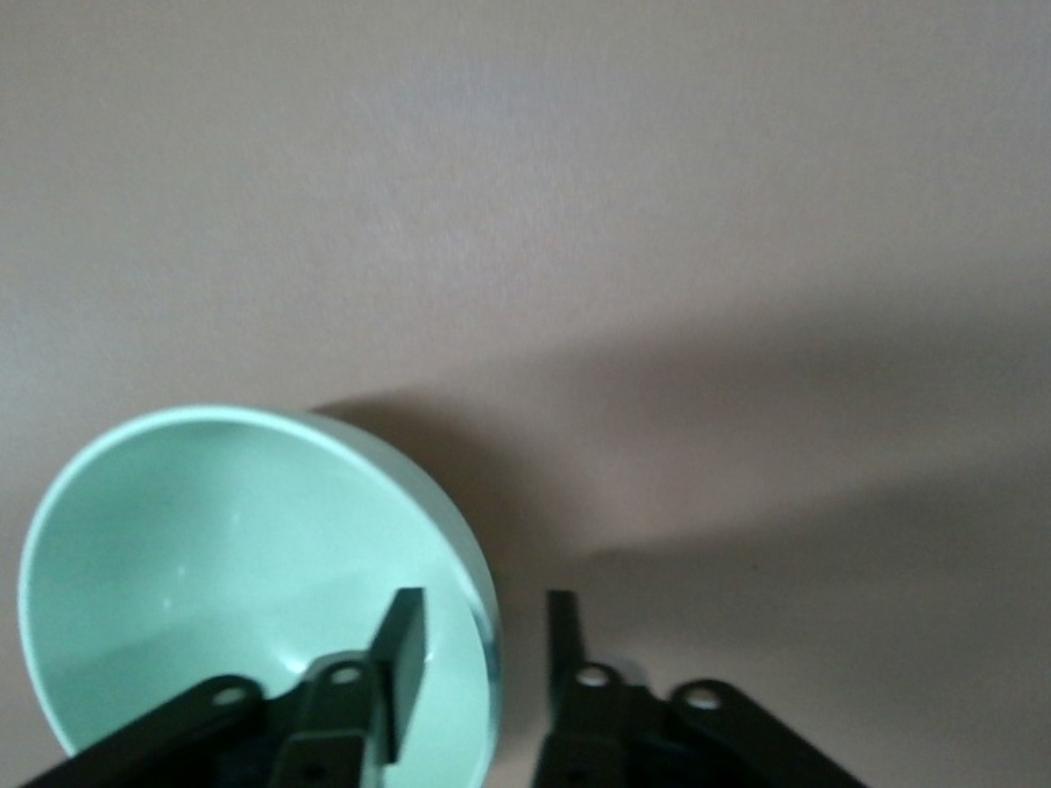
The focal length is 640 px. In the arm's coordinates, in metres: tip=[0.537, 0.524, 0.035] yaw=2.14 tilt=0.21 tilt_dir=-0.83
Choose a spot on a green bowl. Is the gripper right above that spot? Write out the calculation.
Green bowl: pixel (214, 540)
Where the gripper would land: (487, 627)
Gap right in the image ≈ -0.096 m
Gap up in the image ≈ 0.008 m
Image right, in the arm's axes = (cos(yaw), sin(yaw)) = (cos(2.14), sin(2.14)) = (-0.539, 0.842)
Image up, in the arm's axes = (-sin(yaw), cos(yaw)) = (-0.842, -0.539)
Move = gap right × image right + gap up × image up = -0.096 × (-0.539, 0.842) + 0.008 × (-0.842, -0.539) = (0.045, -0.085) m
New position = tip + move = (0.537, 0.524) + (0.045, -0.085) = (0.582, 0.439) m
Length of the move = √(0.045² + (-0.085)²) = 0.096 m
Lined up (within 0.02 m)? 0.096 ≥ 0.02, so no
